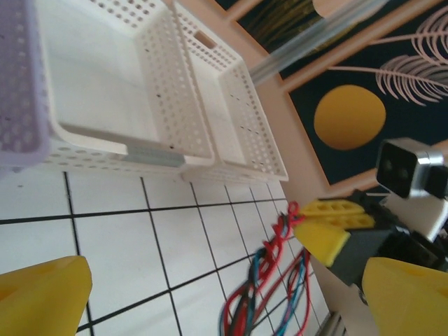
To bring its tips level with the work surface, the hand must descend 8 inches.
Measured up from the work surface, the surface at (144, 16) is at 2 inches.
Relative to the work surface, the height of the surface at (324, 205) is 8 inches.
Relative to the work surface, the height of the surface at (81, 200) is 0 inches.
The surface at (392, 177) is 10 inches above the work surface.
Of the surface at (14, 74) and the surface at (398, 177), the surface at (398, 177) is higher.
